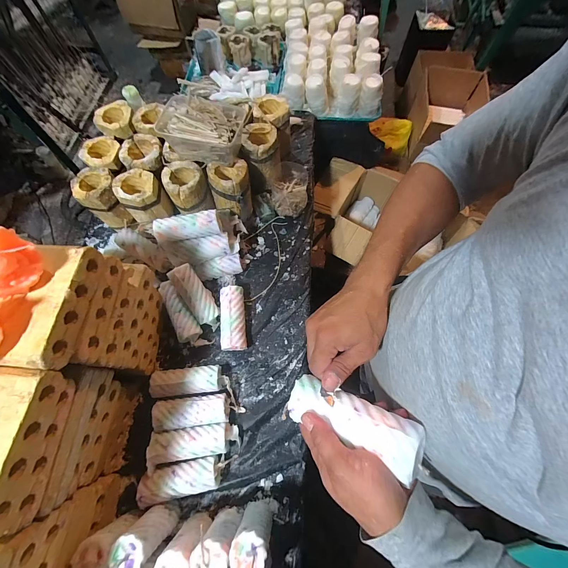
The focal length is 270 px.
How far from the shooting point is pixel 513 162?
0.876 ft

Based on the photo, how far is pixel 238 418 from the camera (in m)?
0.56

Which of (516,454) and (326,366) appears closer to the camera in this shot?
(516,454)

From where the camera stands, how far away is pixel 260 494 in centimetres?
51.0

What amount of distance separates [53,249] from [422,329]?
18.07 inches

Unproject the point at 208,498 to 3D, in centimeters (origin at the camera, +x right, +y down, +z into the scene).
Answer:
(-14.3, 40.5, 51.1)

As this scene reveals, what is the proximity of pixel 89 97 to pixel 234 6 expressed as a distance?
1.46 m

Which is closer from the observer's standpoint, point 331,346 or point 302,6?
point 331,346

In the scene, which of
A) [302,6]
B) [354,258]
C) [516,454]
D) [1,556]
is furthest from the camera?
[302,6]

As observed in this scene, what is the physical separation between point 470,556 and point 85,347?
0.47 metres

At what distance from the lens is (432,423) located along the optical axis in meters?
0.25

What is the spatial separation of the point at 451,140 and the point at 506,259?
212 millimetres

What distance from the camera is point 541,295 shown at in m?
0.18

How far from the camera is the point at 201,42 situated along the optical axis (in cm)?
90.1

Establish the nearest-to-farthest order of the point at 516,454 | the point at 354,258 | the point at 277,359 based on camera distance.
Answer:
the point at 516,454
the point at 277,359
the point at 354,258

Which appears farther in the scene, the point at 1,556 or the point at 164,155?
the point at 164,155

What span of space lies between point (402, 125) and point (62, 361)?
1.54 metres

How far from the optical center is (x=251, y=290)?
0.66 m

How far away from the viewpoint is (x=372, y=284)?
32.2cm

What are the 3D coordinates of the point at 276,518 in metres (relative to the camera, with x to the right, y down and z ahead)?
(-0.013, 0.425, 0.490)

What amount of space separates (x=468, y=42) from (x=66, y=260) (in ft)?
9.20

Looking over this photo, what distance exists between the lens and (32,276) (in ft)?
1.09

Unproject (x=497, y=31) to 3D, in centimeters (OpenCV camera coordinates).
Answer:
(132.3, -156.6, 167.6)
